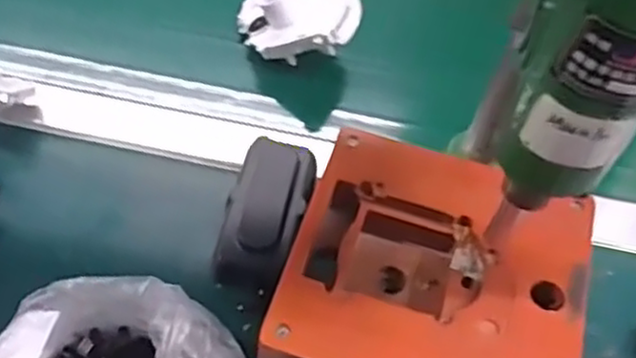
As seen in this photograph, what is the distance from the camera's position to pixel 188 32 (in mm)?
1633

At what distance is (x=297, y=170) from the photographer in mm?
464

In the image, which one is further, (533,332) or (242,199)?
(242,199)

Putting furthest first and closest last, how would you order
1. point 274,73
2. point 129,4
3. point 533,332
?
1. point 129,4
2. point 274,73
3. point 533,332

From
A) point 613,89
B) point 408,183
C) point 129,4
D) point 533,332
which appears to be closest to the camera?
point 613,89

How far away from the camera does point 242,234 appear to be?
1.431ft

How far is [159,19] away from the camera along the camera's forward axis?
5.270 feet

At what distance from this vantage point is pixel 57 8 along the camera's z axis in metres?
1.510

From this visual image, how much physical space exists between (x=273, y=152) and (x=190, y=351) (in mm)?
156

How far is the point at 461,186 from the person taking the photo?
1.366ft

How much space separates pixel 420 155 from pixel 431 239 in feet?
0.163

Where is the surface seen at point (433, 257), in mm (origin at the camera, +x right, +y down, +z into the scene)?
(66, 45, 420)

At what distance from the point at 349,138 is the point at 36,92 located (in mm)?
239

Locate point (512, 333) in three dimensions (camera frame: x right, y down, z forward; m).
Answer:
(0.096, 0.077, 0.363)

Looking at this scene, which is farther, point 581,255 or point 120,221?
point 120,221

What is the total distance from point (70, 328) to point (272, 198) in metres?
0.144

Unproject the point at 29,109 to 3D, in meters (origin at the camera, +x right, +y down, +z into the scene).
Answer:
(-0.210, -0.051, 0.514)

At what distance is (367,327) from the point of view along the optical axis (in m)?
0.361

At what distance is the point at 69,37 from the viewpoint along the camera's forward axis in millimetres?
1549

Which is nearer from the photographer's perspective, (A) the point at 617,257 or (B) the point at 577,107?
(B) the point at 577,107

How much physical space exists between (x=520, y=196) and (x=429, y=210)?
0.096 meters

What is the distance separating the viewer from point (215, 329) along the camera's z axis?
37.7 cm

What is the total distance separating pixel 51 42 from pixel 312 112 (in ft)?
3.735
